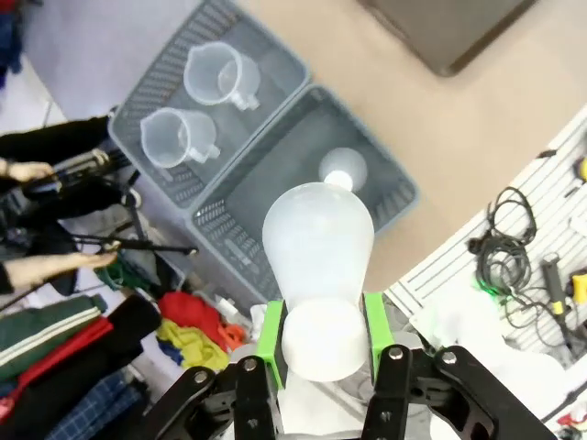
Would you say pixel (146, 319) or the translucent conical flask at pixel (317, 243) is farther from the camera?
pixel (146, 319)
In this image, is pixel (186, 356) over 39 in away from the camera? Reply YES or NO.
YES
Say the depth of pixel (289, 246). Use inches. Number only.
7.2
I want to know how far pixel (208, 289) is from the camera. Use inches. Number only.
68.4
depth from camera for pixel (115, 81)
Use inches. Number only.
61.6
